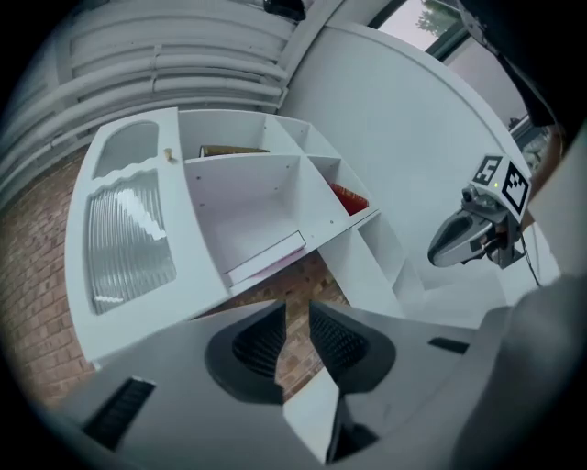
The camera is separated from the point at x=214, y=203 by 455mm.
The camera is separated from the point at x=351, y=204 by 577mm.
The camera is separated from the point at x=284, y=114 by 1169mm.
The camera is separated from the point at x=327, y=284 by 665mm.
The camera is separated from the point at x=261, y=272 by 245mm.
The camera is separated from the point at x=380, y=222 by 608mm.
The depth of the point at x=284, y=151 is 544mm.
